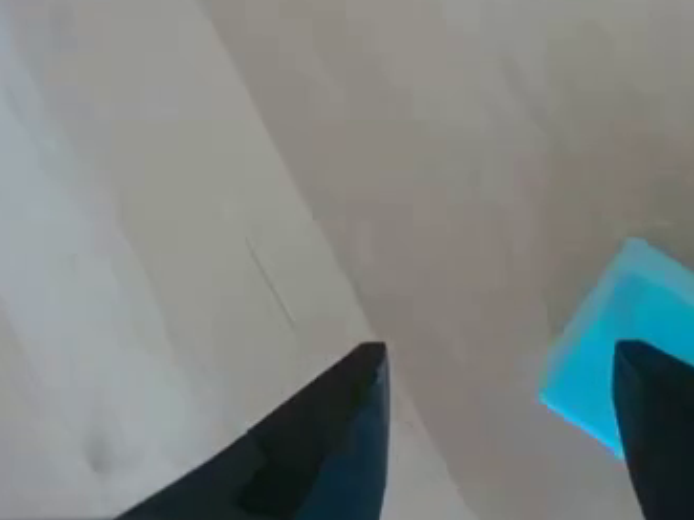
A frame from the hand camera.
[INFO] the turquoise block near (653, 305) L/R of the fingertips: right
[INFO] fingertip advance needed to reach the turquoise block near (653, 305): 12 millimeters
